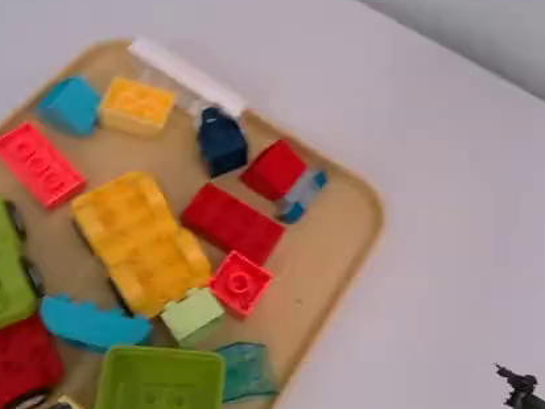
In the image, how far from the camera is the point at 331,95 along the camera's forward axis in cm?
44.0

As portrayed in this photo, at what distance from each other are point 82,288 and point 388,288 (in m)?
0.208

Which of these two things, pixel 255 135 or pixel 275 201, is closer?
pixel 275 201

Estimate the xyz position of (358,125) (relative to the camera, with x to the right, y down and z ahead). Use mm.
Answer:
(71, -64, 428)

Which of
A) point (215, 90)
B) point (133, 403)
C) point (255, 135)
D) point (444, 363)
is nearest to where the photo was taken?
point (133, 403)

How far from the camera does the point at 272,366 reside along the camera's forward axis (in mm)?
325

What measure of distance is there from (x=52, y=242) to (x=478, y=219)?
0.314m

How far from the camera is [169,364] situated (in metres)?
0.285

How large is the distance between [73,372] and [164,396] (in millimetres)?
65

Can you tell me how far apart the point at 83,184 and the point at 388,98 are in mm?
257

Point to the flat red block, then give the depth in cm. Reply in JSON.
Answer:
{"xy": [234, 220], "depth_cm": 34.9}

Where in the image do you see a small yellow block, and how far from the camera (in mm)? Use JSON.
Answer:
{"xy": [135, 107], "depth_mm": 382}

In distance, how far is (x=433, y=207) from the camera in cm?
39.9

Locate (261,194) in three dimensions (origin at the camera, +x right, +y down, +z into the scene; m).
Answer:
(-0.007, -0.007, 0.379)

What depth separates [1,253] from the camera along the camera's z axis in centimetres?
30.7

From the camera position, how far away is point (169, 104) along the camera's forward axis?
15.07 inches

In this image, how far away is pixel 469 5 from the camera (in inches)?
18.49

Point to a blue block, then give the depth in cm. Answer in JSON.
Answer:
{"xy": [70, 104], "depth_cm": 37.2}

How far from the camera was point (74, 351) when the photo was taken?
1.032ft

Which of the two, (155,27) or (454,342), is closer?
(454,342)
